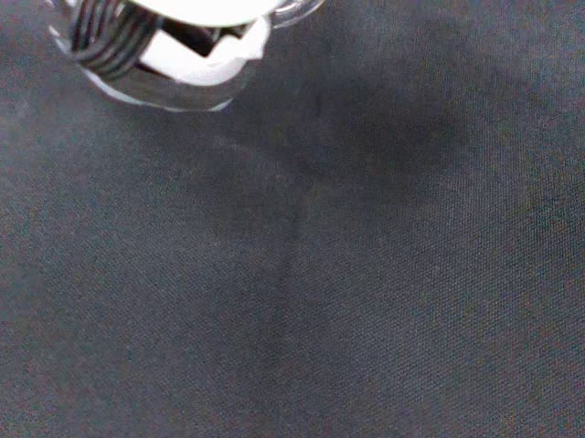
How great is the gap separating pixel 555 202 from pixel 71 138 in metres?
0.140

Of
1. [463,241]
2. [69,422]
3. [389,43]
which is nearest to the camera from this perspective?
[69,422]

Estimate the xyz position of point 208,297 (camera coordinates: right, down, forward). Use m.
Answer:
(-0.023, 0.021, 0.146)

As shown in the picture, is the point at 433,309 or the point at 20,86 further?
the point at 20,86

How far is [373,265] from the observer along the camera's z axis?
0.151 metres

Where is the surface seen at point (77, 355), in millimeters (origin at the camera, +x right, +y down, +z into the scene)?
(-54, 34, 140)

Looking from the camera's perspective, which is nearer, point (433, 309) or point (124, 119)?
point (433, 309)

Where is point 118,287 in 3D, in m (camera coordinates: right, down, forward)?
(-0.046, 0.018, 0.147)

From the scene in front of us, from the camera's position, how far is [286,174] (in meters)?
0.161

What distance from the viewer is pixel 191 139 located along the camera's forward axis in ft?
0.542

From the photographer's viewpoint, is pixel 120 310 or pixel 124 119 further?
pixel 124 119

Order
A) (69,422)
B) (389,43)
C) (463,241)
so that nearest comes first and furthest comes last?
(69,422) → (463,241) → (389,43)

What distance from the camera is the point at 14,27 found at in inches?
7.09

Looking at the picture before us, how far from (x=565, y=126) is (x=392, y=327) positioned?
0.275 feet

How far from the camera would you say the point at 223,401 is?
0.446 feet

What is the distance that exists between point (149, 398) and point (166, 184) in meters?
0.058

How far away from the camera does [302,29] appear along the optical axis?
183 mm

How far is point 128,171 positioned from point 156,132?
15 millimetres

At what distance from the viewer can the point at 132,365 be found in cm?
13.9

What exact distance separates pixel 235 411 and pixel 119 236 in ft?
0.184

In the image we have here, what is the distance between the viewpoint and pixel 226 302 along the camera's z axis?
0.478 ft

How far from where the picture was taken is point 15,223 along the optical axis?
153mm

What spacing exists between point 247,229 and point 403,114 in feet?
0.198
